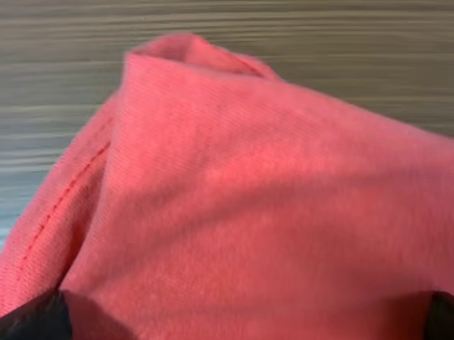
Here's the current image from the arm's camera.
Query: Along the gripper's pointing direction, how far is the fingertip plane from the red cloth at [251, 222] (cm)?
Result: approximately 1.5 cm
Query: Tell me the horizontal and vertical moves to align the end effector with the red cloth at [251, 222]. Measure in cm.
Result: right 0.1 cm, up 1.5 cm
